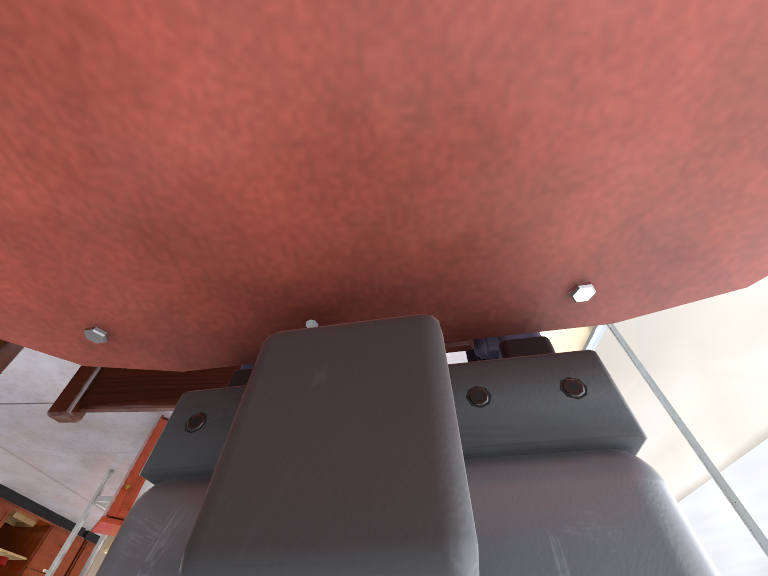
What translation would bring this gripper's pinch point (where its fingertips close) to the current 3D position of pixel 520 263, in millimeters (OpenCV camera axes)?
(27, 12, -85)

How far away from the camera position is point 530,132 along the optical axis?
56 mm

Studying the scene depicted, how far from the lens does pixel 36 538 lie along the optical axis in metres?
3.370

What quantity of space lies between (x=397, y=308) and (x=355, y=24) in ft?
0.179

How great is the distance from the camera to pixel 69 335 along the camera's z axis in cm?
8.9

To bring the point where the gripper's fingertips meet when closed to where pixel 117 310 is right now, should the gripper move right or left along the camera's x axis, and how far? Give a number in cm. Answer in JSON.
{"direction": "left", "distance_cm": 6.8}

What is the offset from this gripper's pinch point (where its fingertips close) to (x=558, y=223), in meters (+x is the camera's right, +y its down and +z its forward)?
(0.032, 0.004, -0.091)

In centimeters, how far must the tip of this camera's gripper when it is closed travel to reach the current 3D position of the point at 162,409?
65.9

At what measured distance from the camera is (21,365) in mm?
1946

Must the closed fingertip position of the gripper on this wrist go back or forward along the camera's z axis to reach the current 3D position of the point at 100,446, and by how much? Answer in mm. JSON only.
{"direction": "forward", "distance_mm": 2420}

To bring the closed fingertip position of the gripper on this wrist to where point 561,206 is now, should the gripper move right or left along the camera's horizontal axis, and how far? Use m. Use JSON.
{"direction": "right", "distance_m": 0.031}

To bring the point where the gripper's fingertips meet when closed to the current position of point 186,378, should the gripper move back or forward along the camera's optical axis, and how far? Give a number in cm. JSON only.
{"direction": "forward", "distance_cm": 49.1}

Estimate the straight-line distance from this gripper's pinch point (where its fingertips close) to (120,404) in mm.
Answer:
706

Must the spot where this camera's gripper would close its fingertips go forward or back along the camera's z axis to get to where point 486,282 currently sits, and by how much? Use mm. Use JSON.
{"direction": "back", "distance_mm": 81}

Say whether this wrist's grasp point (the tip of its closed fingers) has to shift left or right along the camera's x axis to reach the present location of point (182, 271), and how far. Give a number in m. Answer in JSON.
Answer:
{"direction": "left", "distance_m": 0.048}

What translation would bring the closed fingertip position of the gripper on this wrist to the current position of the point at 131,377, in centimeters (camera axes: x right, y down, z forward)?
(-49.4, 19.1, 49.8)

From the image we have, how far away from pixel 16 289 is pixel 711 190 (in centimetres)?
14.8

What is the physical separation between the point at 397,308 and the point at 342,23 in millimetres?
55

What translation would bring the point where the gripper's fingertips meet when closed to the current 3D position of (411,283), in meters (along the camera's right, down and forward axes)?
(0.003, 0.016, -0.081)

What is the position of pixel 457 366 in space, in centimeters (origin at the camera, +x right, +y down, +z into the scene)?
(1.6, 1.7, 7.3)
